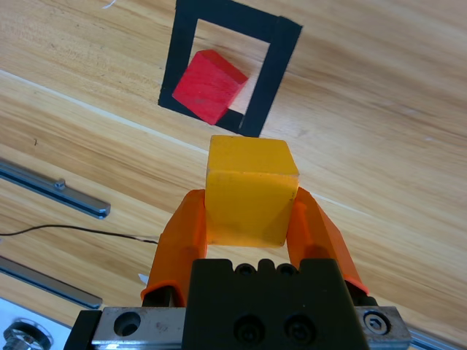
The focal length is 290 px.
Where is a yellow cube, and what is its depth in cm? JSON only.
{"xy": [248, 191], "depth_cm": 12.2}
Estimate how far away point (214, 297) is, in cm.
7.1
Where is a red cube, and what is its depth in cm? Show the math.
Position in the image: (212, 85)
Edges: (186, 70), (231, 100)
Apparent span = √((231 − 186)² + (100 − 70)²) = 54 px
Real span ≈ 4.1 cm
Distance from the camera = focal length × real span ÷ apparent span = 290 × 4.1 ÷ 54 = 22.0 cm
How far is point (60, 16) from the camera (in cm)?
25.5
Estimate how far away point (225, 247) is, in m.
0.343
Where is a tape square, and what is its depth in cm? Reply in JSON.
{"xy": [274, 71], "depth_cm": 23.7}
